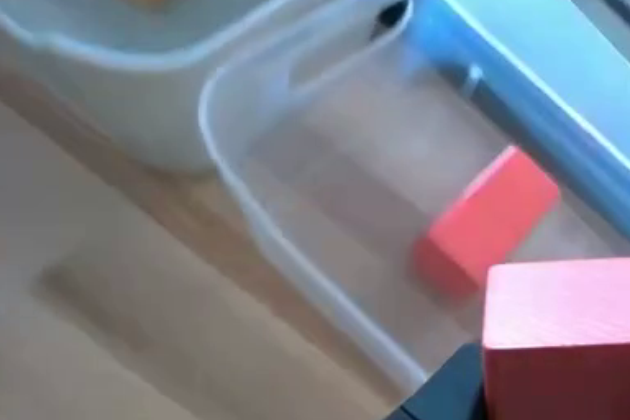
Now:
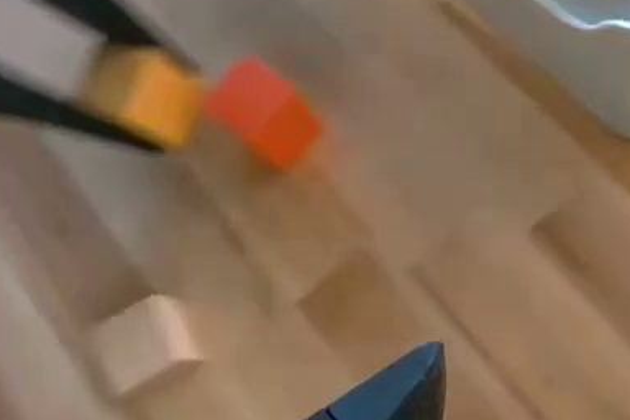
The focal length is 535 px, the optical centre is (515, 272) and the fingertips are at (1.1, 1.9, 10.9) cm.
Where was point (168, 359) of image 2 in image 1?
out of view
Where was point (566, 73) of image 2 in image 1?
[66, 96]
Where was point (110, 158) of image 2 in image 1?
out of view
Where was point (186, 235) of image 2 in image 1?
out of view
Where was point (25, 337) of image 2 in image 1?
out of view
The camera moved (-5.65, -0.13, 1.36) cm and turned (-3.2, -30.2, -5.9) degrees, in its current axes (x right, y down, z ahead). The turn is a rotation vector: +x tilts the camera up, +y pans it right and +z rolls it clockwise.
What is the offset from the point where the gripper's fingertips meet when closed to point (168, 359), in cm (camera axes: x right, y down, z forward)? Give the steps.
Same point in image 1: out of view, so can't triangulate
Depth: about 21.0 cm
Right of the camera: about -13.8 cm
Down from the camera: about 3.5 cm
Offset = (right, down, depth) - fingertips = (-13.8, 3.5, 21.0) - (1.1, 1.9, 10.9) = (-14.9, 1.6, 10.1) cm
Between the fingers? no
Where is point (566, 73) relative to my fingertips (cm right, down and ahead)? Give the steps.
Same point in image 1: (66, 96)
Lens distortion: small
Corrected for the turn = (66, 96) rotated by (3.2, 30.2, 5.9) degrees = (434, 81)
Shift in x = 434 - 566 = -132 px
Pixels from centre = 434 - 515 = -81 px
Depth = (focal length * move right - pixels from centre * move ahead) / shift = (535 * (-5.65) - (-81) * 1.36) / (-132) = (-3022.75 - (-110.16)) / (-132) = -2912.59 / (-132) = 22.1 cm
Right of the camera = (x - centre x) * depth / focal length = (566 - 515) * 22.1 / 535 = 2.1 cm
Down from the camera = (y - centre y) * depth / focal length = (73 - 272) * 22.1 / 535 = -8.2 cm
Offset = (right, down, depth) - fingertips = (2.1, -8.2, 22.1) - (1.1, 1.9, 10.9) = (1.0, -10.1, 11.2) cm
Between the fingers? no
